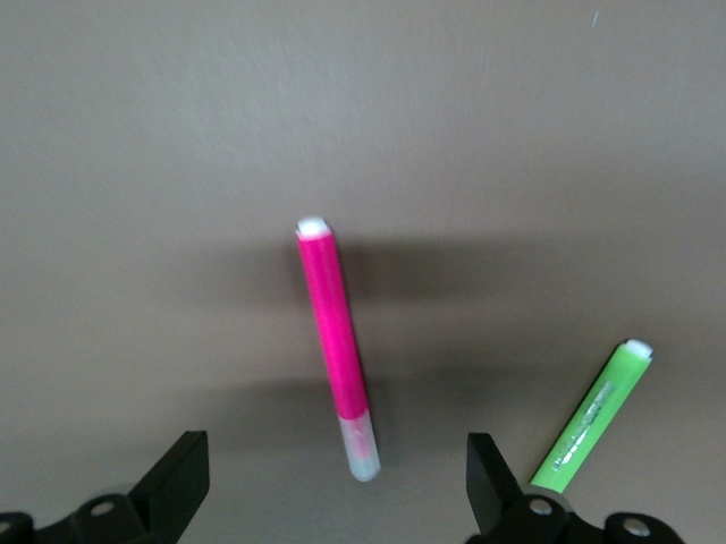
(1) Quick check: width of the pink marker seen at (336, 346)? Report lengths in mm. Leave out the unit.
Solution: 16
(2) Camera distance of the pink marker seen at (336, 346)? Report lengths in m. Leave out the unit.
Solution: 0.207
